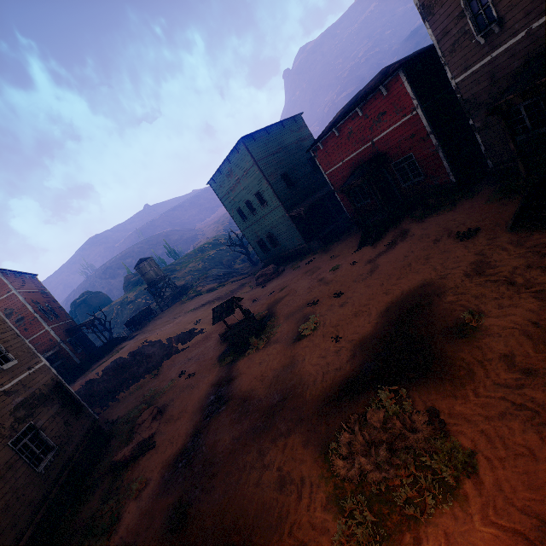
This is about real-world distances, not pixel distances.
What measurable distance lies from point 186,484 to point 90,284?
8826 cm

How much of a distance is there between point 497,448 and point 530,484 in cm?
55

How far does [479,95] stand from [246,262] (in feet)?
127

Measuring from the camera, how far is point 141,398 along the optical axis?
16.3m

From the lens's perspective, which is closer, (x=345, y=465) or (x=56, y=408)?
(x=345, y=465)

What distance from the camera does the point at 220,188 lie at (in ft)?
91.8

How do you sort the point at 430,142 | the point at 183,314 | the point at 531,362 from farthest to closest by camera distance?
the point at 183,314
the point at 430,142
the point at 531,362

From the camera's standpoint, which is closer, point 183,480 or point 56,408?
point 183,480

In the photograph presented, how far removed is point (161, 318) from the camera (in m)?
30.6

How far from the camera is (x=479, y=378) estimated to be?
526cm

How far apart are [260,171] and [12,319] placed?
948 inches

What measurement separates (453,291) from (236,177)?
2145cm

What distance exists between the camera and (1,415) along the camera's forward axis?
10.0 m

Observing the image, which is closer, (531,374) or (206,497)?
(531,374)

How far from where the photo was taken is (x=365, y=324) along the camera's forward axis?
9141 millimetres

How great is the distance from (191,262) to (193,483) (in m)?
46.0

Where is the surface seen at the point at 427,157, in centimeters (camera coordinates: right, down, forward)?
(807, -602, 1423)

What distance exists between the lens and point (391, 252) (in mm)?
13250

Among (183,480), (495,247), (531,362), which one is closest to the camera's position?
(531,362)

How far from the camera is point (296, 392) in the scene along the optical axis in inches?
321

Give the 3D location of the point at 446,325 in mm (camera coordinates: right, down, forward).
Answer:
(4429, 1339, 6965)

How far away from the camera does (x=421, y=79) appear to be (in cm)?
1337

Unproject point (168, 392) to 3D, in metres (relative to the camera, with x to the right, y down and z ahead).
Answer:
(-5.64, 6.47, 14.73)
